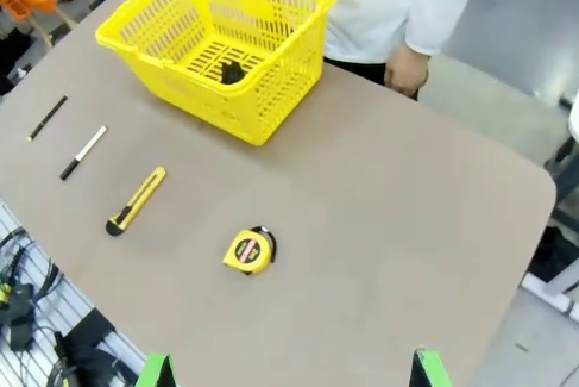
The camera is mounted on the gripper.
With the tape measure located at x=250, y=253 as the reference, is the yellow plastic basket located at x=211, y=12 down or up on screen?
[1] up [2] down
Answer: 1
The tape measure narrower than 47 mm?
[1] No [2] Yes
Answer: 1
